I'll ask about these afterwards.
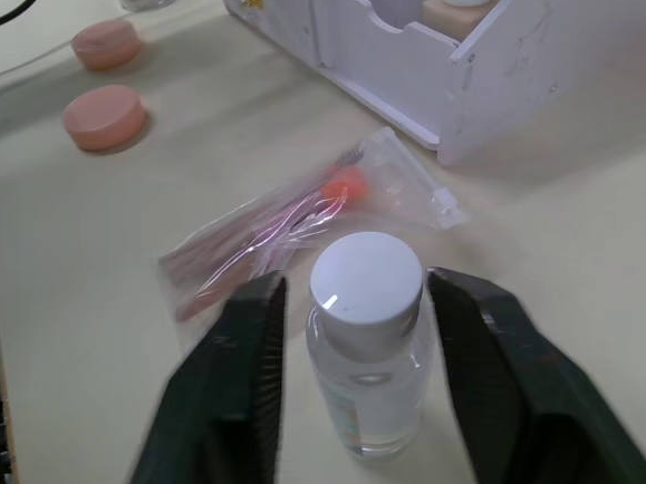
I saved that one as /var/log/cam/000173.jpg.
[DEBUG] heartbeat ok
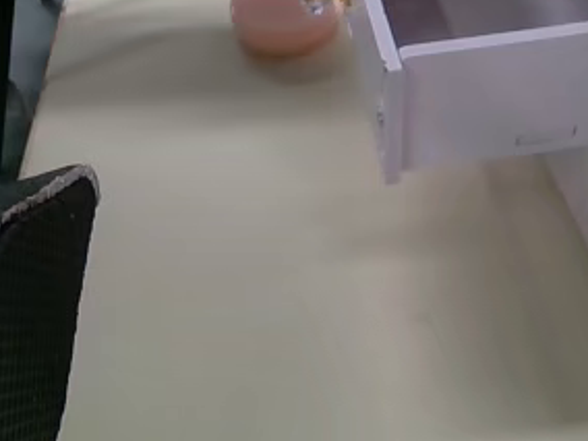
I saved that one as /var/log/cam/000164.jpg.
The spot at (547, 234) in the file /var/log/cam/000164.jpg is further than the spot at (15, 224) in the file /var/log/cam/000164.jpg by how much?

It's 26.4 centimeters farther away.

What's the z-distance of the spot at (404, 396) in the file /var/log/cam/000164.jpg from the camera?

Roughly 30.4 centimeters.

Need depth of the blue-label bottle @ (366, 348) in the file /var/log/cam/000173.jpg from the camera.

It's 9.5 centimeters away.

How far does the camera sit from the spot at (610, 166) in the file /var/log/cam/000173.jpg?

25.0 centimeters, roughly.

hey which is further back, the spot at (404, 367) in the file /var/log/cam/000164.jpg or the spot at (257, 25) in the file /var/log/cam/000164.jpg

The spot at (257, 25) in the file /var/log/cam/000164.jpg is further.

